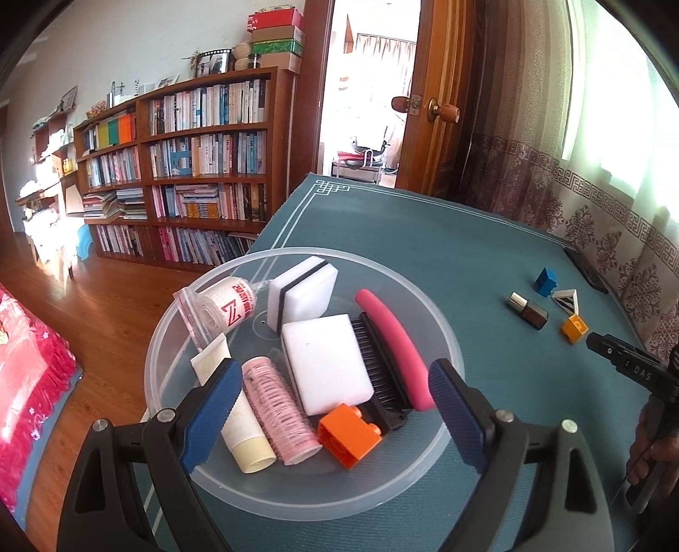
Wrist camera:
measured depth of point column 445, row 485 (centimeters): 12.5
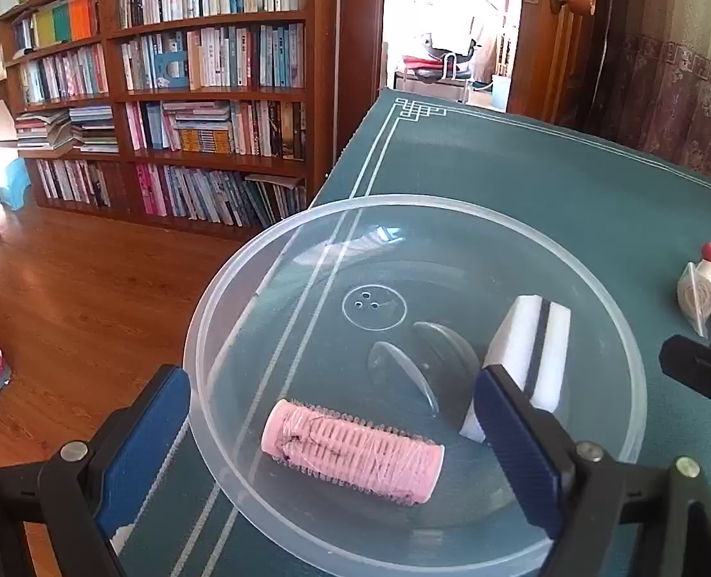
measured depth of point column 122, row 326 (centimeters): 108.5
